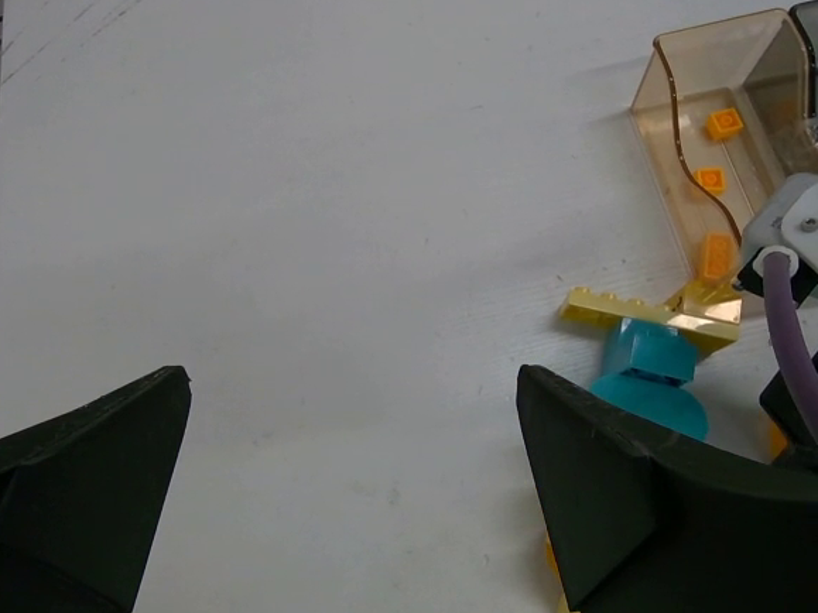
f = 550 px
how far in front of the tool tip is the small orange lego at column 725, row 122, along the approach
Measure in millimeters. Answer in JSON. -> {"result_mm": 256}
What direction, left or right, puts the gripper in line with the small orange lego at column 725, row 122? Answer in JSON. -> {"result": "right"}
